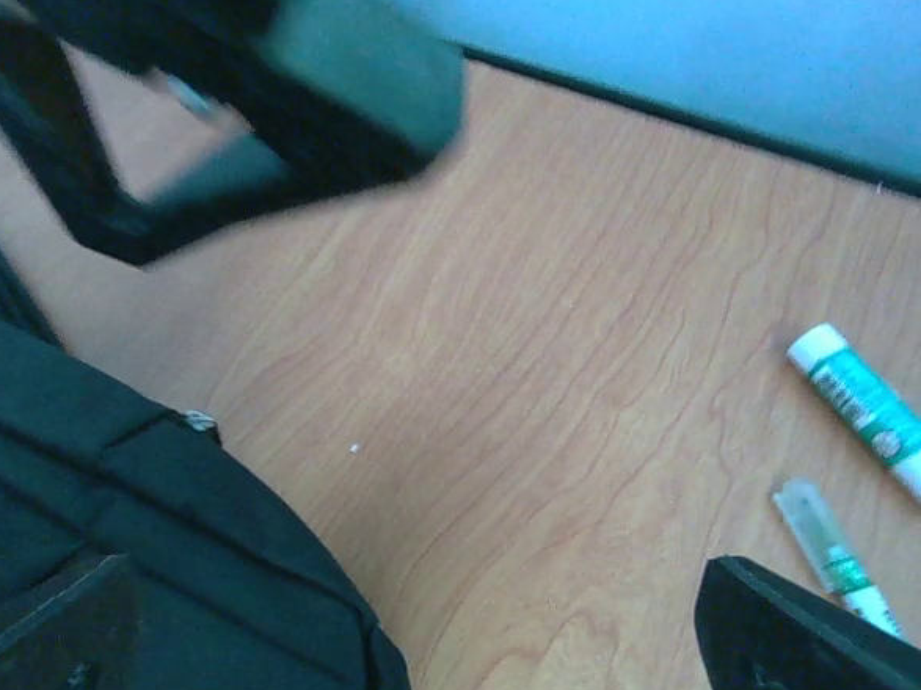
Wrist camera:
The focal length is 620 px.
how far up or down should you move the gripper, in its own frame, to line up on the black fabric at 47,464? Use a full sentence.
The up/down move of the end effector in its own frame that lines it up with the black fabric at 47,464 is 3.5 centimeters down.
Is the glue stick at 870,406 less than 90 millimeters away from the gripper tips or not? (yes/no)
No
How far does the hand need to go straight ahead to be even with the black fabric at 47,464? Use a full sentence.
Projected onto the approach axis, the distance from the fingertips to the black fabric at 47,464 comes to 8.9 centimeters.
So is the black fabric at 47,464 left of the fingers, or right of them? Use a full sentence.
With respect to the fingers, the black fabric at 47,464 is located on the left.
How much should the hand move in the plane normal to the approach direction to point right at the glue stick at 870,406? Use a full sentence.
To line the gripper up with the glue stick at 870,406 in its own frame, it should move 18.1 centimeters right and 4.2 centimeters down.
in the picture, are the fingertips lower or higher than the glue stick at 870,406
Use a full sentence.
In the picture, the fingertips appear lower than the glue stick at 870,406.
